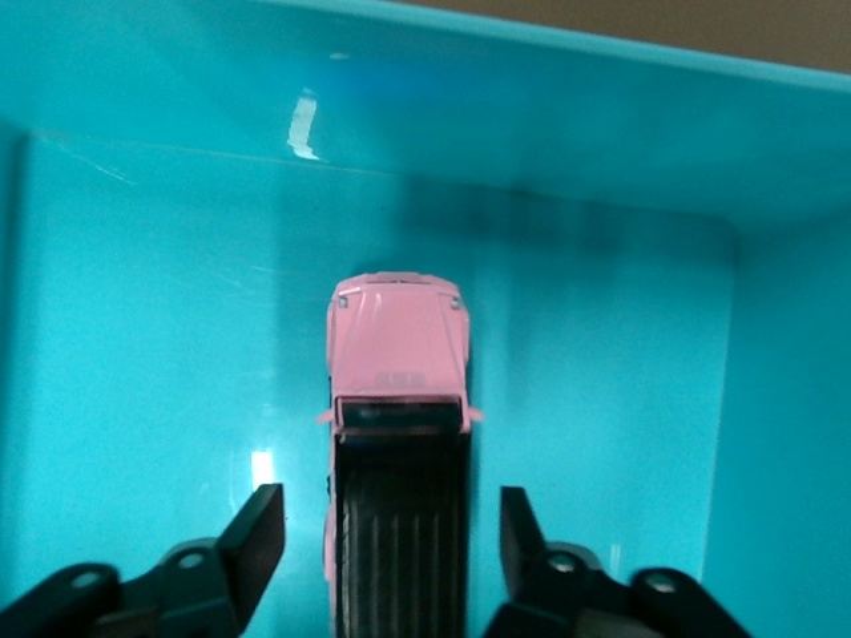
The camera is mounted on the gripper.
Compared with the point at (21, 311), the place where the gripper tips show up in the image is lower.
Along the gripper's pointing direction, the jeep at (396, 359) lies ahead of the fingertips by 26 mm.
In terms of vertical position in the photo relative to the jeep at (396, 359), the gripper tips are further down.
